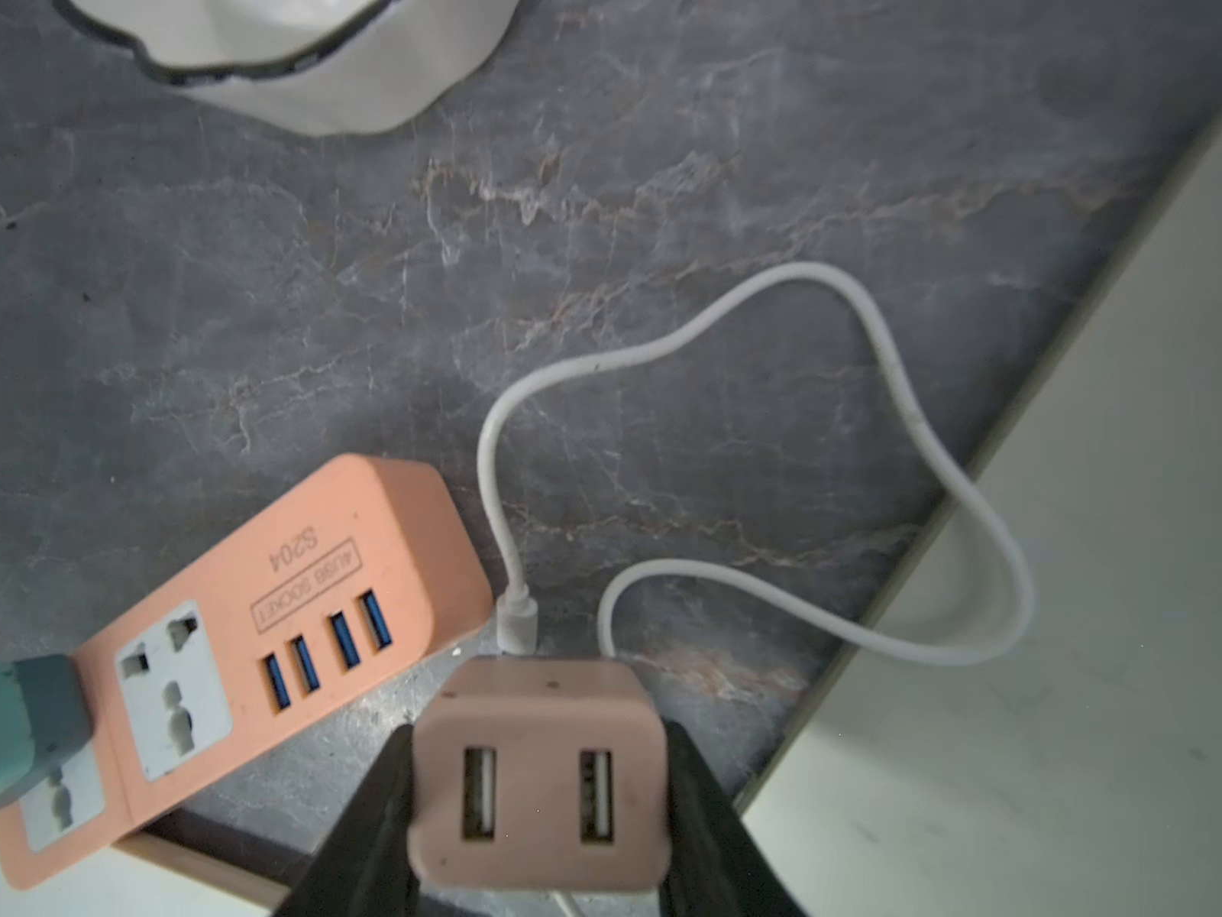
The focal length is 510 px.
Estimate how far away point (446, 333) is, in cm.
14.8
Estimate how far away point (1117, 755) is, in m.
0.100
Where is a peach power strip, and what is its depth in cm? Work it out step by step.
Location: (345, 584)
Opposite edges: (168, 581), (266, 750)
Size in the image = √((266 - 168)² + (750 - 581)²) = 195 px
Actual size ≈ 4.9 cm
Distance from the camera = focal length × actual size / size in the image = 510 × 4.9 / 195 = 12.8 cm
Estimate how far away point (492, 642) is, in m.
0.145
